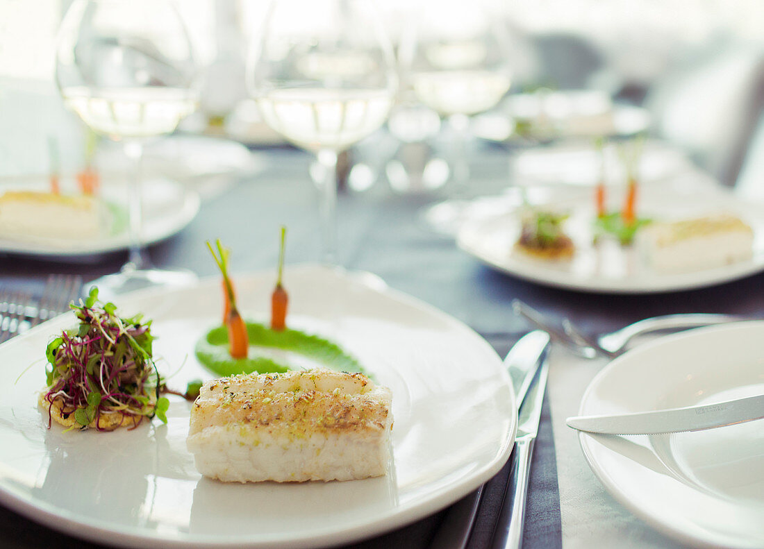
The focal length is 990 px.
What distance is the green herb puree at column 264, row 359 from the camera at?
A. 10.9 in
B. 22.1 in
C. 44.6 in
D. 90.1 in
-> B
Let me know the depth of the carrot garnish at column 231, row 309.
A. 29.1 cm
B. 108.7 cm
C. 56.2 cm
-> C
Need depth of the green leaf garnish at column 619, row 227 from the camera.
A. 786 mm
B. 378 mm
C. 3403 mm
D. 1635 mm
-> A
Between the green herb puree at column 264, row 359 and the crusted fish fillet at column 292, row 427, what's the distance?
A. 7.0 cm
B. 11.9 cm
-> B
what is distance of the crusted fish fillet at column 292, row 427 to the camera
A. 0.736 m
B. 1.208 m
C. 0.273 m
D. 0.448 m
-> D
